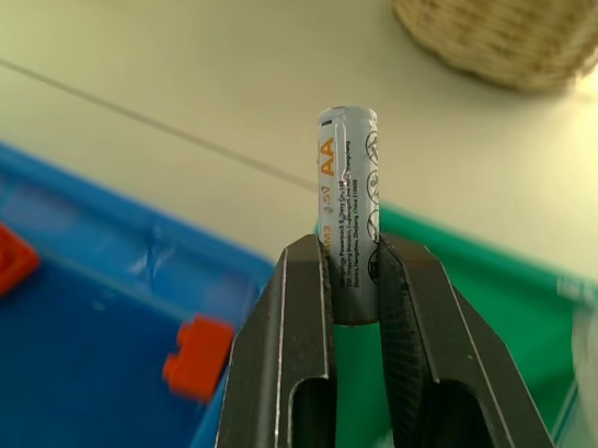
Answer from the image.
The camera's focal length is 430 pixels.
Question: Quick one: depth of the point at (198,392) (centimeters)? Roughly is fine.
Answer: About 17cm.

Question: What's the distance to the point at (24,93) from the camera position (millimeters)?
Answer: About 270mm.

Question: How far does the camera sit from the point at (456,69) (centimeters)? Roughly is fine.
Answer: About 36cm.

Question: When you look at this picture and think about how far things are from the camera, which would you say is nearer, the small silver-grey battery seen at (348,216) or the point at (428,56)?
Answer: The small silver-grey battery seen at (348,216).

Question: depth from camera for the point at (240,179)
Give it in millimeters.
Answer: About 258mm.

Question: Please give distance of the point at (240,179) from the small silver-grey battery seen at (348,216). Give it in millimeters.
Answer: About 175mm.

